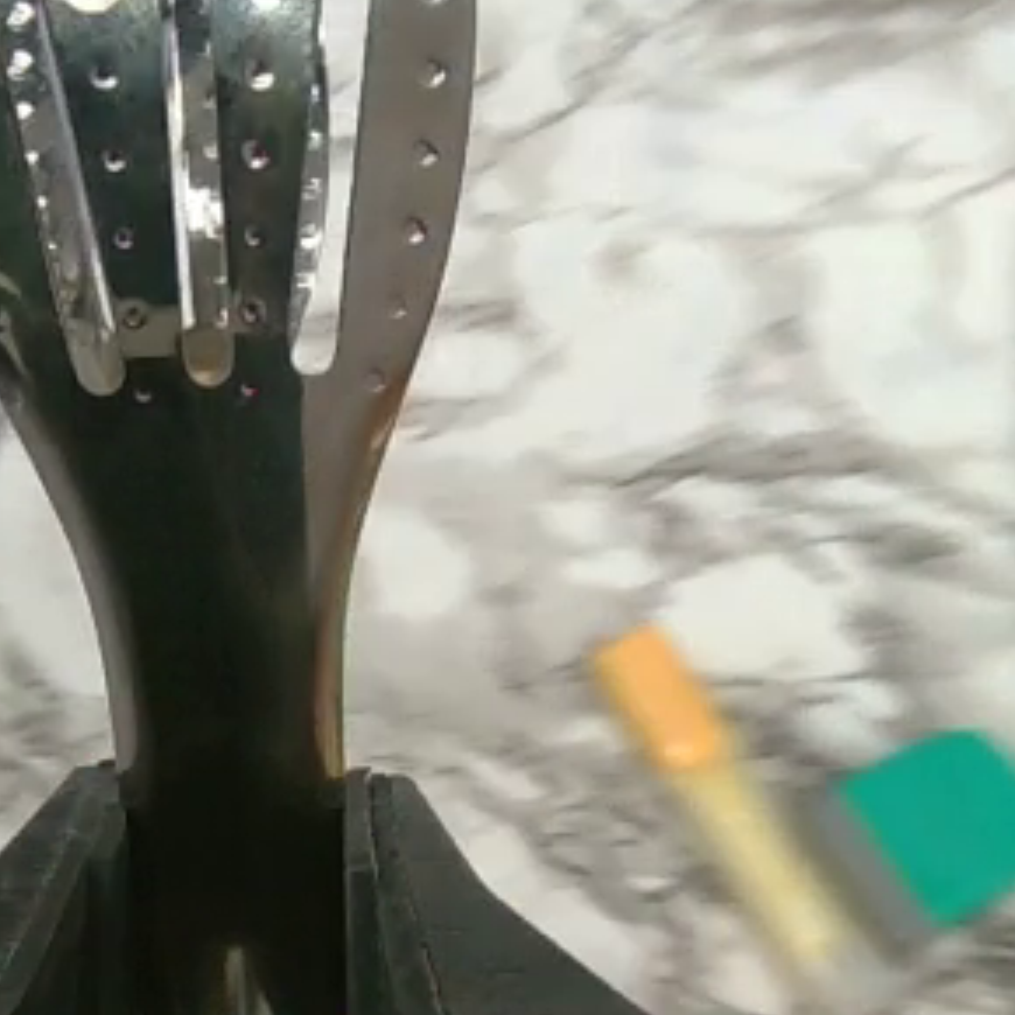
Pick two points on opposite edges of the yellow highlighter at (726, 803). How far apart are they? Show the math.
Actual span ≈ 11.3 cm
Edges: (619, 641), (862, 1009)
Span in the image = √((862 - 619)² + (1009 - 641)²) = 441 px
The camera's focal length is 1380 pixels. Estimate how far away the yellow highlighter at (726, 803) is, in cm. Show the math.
Depth = focal length × actual span / span in the image = 1380 × 11.3 / 441 = 35.4 cm
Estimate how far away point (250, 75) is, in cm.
10.5
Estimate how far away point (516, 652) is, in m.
0.406
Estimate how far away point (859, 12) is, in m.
0.457
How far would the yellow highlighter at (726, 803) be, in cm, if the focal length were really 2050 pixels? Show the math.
Depth = focal length × actual span / span in the image = 2050 × 11.3 / 441 = 52.5 cm
